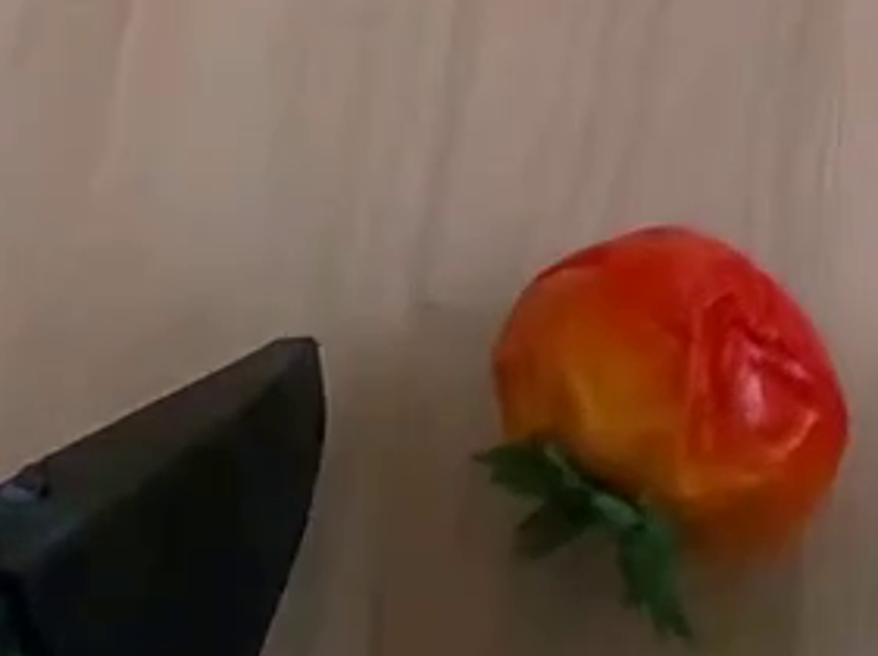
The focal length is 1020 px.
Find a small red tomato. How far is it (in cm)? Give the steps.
Position in the image: (667, 379)
Endpoints: (504, 329), (814, 505)
Size in pixels = sqrt((814 - 504)^2 + (505 - 329)^2) = 356 px
Real size ≈ 3.4 cm
Distance = focal length * real size / size in pixels = 1020 * 3.4 / 356 = 9.7 cm
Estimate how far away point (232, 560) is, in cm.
8.8
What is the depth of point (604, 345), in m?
0.095
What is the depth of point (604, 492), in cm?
9.4
